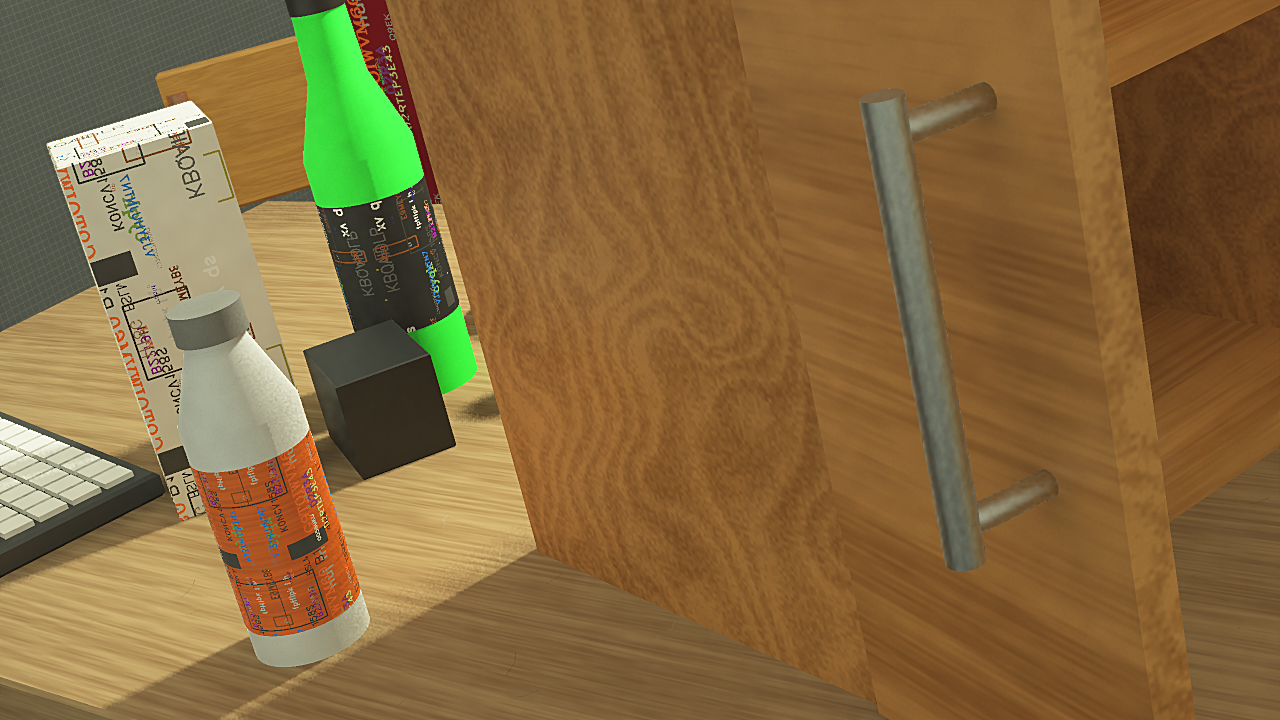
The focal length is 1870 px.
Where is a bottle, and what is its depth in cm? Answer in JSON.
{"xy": [263, 488], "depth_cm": 74.4}
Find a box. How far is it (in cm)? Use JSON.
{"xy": [380, 398], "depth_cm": 92.8}
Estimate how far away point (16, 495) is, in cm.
97.8
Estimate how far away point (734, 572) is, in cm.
69.3
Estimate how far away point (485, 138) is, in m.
0.71
